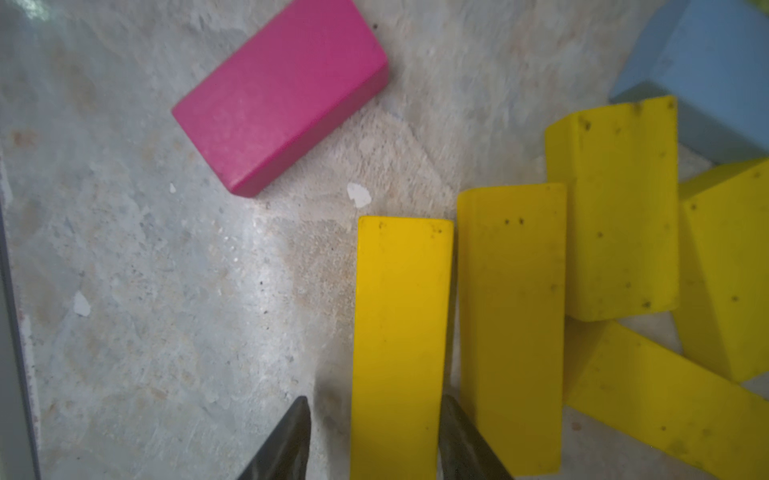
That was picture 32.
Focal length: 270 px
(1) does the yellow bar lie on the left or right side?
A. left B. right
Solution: B. right
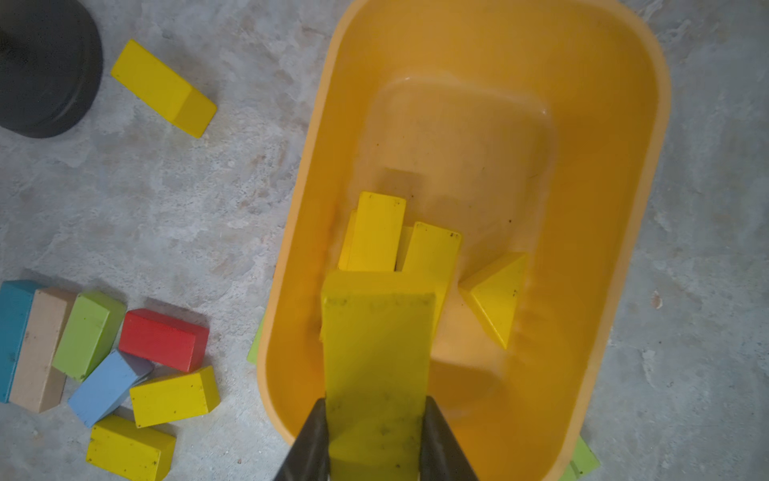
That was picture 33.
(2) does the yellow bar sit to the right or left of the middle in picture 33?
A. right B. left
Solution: B. left
